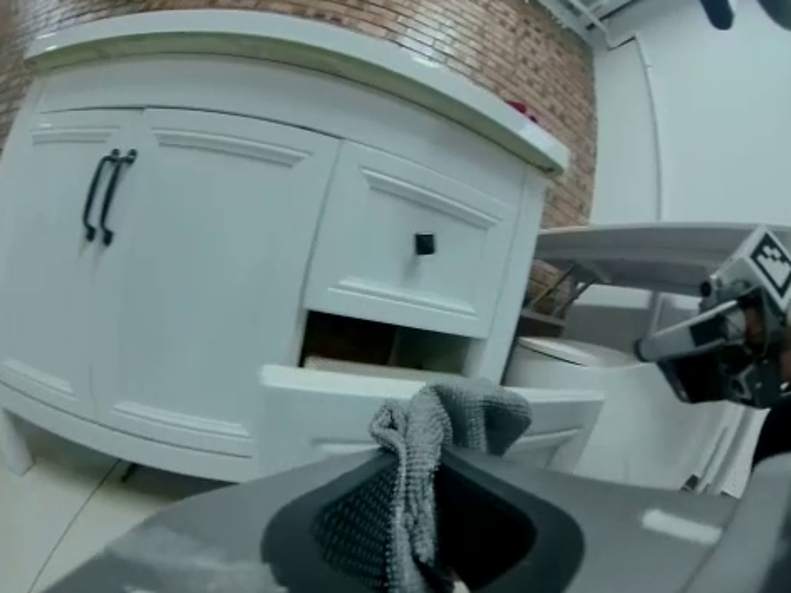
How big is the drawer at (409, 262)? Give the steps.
Physical size ~ 22.3 cm
Edges: (399, 323), (426, 166)
Size in the image = sqrt((426 - 399)**2 + (323 - 166)**2) = 159 px
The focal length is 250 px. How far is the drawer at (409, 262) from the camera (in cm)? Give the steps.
Distance = focal length * physical size / size in the image = 250 * 22.3 / 159 = 35.1 cm
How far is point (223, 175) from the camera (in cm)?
24.6
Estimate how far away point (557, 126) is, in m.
0.961
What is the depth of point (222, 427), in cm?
28.5
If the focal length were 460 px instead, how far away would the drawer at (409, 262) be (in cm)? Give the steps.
Distance = focal length * physical size / size in the image = 460 * 22.3 / 159 = 64.5 cm
